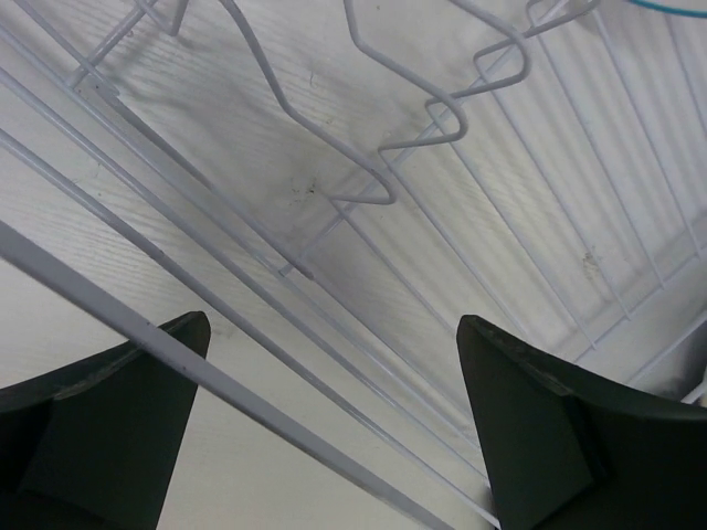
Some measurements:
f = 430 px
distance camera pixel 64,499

About 76 mm

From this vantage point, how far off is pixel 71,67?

About 172 mm

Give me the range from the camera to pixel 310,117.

About 202 mm

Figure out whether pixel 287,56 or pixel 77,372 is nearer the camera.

Pixel 77,372

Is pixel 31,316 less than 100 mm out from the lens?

No

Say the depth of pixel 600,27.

About 221 mm

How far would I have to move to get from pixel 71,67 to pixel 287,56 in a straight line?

About 88 mm

